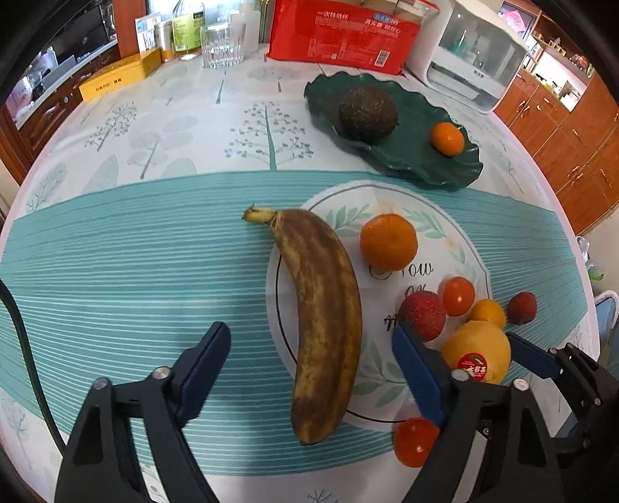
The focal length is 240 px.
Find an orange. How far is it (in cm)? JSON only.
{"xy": [387, 240], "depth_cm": 14.4}
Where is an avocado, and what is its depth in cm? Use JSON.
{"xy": [368, 114], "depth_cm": 18.4}
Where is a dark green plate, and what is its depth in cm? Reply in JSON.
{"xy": [407, 154], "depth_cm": 22.8}
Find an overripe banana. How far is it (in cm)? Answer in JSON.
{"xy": [314, 255], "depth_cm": 13.1}
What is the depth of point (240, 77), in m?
0.275
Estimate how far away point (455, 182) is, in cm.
19.4
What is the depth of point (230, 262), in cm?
15.5
